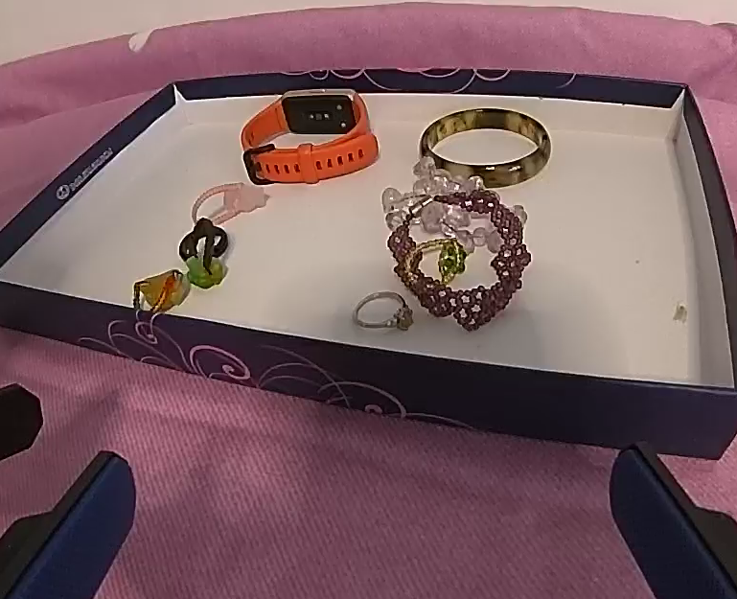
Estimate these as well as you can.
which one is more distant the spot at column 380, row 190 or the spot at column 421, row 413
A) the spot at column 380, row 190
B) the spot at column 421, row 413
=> A
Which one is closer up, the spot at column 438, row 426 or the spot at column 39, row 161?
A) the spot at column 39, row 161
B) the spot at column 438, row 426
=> B
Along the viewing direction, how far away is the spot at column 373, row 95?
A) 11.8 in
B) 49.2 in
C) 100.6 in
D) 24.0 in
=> A
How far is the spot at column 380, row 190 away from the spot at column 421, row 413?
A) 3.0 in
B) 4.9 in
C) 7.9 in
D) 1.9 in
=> B
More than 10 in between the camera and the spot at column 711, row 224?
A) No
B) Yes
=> A
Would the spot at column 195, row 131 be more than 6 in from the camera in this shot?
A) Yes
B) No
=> A
